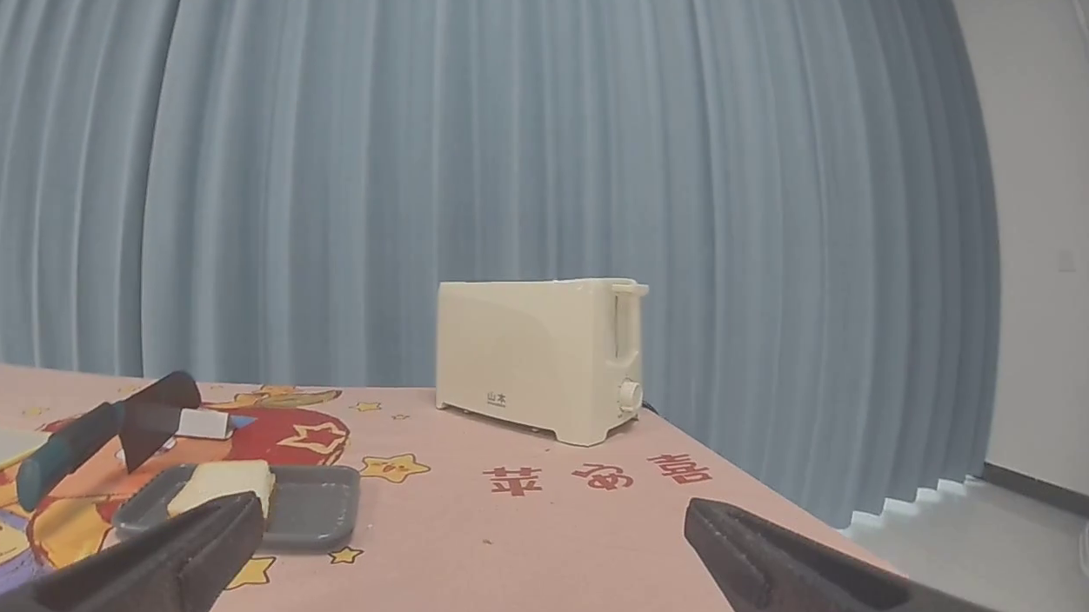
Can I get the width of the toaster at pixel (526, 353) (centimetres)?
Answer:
Approximately 14.6 centimeters.
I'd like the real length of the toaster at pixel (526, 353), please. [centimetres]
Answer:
Approximately 23.0 centimeters.
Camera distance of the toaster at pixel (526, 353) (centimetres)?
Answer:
Approximately 44.5 centimeters.
